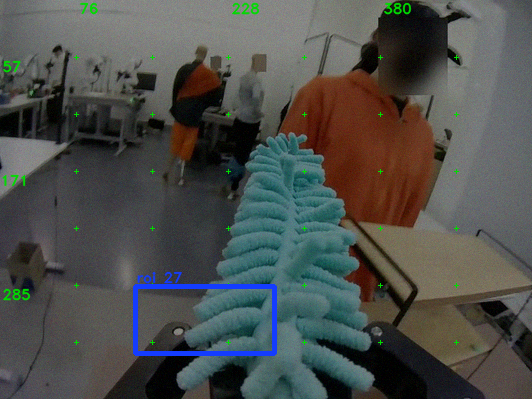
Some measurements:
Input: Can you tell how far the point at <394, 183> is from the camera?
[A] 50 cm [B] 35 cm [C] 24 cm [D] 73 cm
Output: [D] 73 cm
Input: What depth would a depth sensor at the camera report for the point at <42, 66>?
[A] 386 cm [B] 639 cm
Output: [A] 386 cm
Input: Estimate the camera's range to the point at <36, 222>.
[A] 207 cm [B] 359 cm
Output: [A] 207 cm
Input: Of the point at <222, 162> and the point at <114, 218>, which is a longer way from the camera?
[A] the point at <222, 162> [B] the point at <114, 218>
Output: [A] the point at <222, 162>
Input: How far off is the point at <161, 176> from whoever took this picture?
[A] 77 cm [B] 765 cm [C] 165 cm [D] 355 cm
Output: [D] 355 cm
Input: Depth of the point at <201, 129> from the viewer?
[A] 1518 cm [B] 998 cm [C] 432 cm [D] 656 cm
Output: [C] 432 cm
